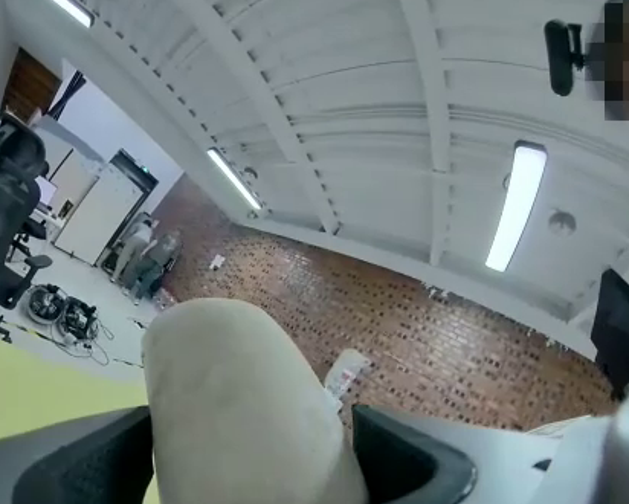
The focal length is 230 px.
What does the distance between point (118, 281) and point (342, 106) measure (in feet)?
14.40

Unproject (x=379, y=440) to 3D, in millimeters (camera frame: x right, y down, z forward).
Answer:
(33, 77, 80)

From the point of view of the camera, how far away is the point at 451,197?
85.41 inches

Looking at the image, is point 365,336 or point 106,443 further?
point 365,336

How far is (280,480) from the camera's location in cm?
6.0

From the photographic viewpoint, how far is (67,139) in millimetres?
2355

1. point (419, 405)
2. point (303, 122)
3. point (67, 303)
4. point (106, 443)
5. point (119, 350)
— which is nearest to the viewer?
point (106, 443)

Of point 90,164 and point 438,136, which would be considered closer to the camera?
point 438,136

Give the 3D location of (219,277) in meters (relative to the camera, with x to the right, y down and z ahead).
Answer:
(-1.713, 0.424, 3.925)

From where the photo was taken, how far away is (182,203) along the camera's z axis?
6.56 m

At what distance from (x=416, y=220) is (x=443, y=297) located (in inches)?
34.96

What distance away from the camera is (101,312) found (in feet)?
6.20

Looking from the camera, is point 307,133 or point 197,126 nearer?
point 307,133

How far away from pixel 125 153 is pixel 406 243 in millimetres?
7176

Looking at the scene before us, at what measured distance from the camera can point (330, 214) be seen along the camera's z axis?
135.71 inches

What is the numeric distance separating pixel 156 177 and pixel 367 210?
6.50 meters

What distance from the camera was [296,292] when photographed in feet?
10.46

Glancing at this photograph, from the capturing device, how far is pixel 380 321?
101.69 inches

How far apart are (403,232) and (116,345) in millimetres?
3498

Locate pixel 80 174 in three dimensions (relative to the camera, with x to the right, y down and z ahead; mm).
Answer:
(-3777, -1578, 2652)

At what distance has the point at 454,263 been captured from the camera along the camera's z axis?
105.17 inches

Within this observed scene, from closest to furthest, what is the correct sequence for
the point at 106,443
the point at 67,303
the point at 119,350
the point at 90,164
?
the point at 106,443 → the point at 67,303 → the point at 119,350 → the point at 90,164

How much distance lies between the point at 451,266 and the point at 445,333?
0.79m
